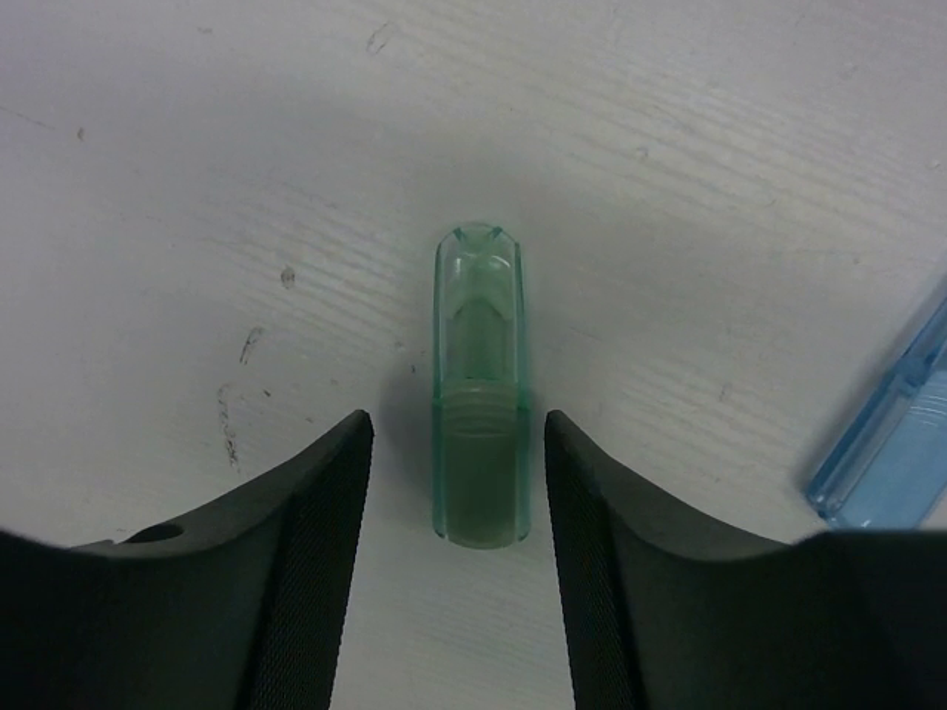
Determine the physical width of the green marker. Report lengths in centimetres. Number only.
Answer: 2.3
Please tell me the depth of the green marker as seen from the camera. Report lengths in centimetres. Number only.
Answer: 14.3
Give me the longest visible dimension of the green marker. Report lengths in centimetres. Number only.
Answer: 8.3
